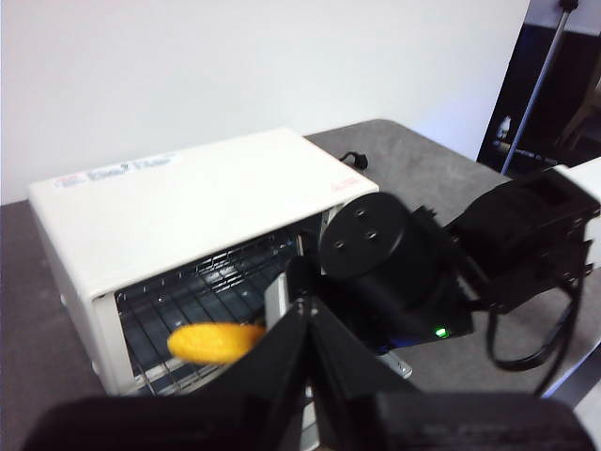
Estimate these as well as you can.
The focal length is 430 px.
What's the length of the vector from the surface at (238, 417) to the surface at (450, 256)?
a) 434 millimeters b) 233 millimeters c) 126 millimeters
b)

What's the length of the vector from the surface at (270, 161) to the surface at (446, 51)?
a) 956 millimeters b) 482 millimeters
a)

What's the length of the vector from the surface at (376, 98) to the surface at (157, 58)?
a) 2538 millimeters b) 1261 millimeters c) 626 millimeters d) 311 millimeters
c)

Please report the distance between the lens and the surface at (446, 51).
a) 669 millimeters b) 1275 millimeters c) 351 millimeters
b)

